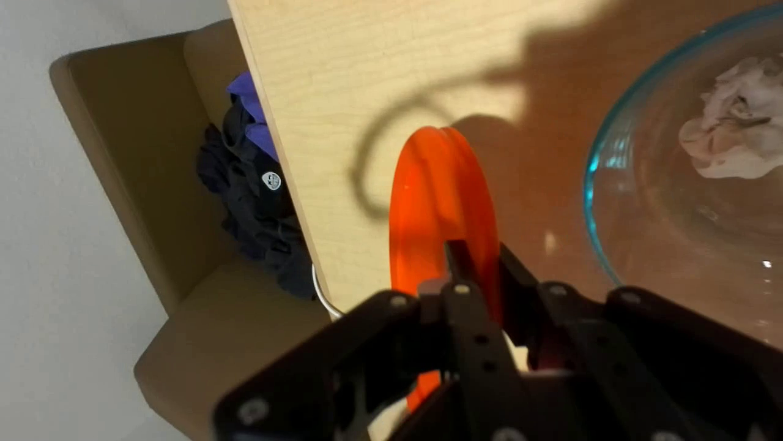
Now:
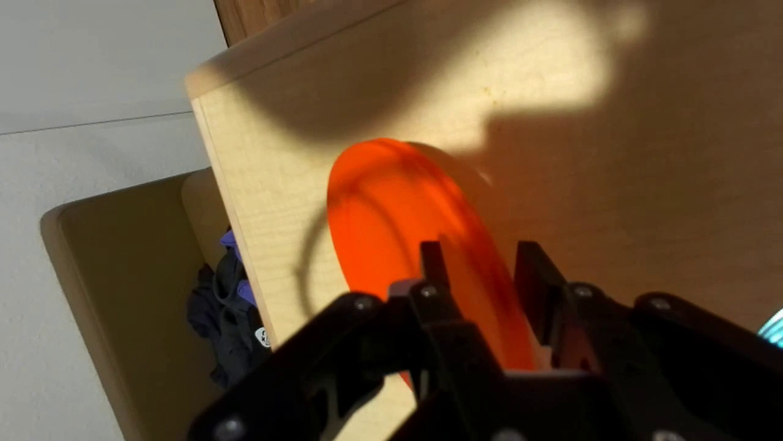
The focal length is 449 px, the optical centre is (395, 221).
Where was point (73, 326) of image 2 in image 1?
[92, 174]
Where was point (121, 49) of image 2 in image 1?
out of view
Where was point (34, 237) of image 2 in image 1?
[45, 86]
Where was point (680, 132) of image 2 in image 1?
out of view
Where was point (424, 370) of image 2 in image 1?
on the gripper
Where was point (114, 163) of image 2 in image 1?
[114, 16]
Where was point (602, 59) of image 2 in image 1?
out of view
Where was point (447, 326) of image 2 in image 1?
on the gripper
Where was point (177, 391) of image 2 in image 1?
[192, 238]
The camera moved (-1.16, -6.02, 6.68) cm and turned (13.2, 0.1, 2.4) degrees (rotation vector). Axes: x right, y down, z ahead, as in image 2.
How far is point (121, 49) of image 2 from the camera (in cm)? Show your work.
Same point in image 1: out of view, so can't triangulate
Depth by eye ≈ 104.9 cm
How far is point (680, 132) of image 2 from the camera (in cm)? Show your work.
Same point in image 1: out of view, so can't triangulate
Depth by eye ≈ 17.5 cm
